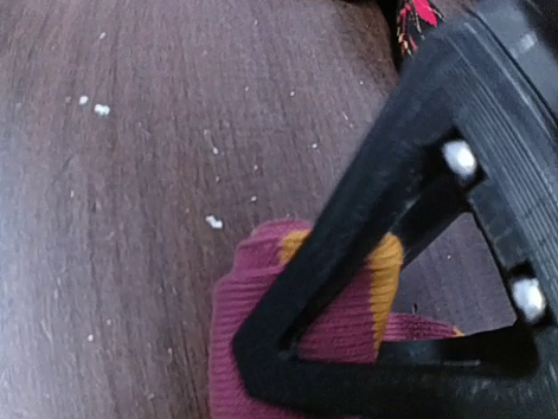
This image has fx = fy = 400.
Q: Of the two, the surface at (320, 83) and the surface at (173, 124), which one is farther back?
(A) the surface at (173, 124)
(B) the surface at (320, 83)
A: (B) the surface at (320, 83)
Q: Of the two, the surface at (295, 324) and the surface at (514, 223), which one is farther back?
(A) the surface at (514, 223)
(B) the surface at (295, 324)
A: (B) the surface at (295, 324)
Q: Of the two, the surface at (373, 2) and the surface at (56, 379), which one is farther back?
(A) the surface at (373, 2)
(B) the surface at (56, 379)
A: (A) the surface at (373, 2)
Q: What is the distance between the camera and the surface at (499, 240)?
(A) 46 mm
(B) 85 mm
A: (A) 46 mm
